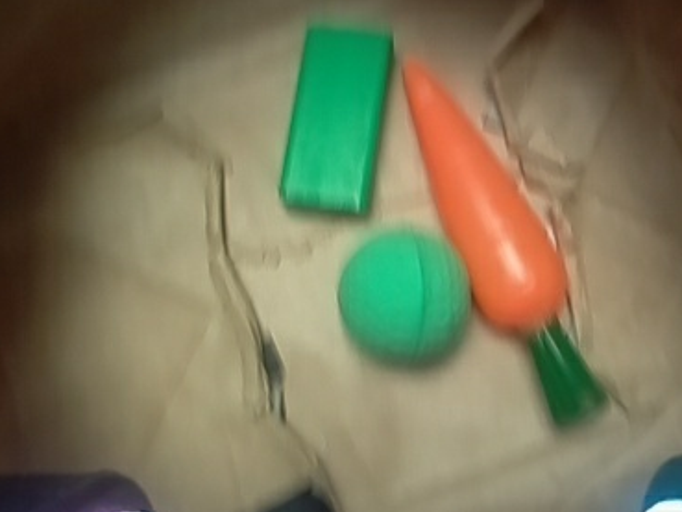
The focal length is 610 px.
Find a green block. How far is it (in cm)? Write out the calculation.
Pixel: (328, 172)
Edge pixels: (323, 208), (349, 27)
Span in the image = sqrt((349 - 323)^2 + (208 - 27)^2) = 183 px
Physical span: about 6.3 cm
Distance = focal length * physical span / span in the image = 610 * 6.3 / 183 = 21.0 cm
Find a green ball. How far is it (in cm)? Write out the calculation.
Pixel: (405, 283)
Edge pixels: (339, 296), (470, 296)
Span in the image = 470 - 339 = 131 px
Physical span: about 3.9 cm
Distance = focal length * physical span / span in the image = 610 * 3.9 / 131 = 18.2 cm
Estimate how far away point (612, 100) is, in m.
0.204
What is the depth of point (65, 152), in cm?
20.7
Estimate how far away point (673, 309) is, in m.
0.195
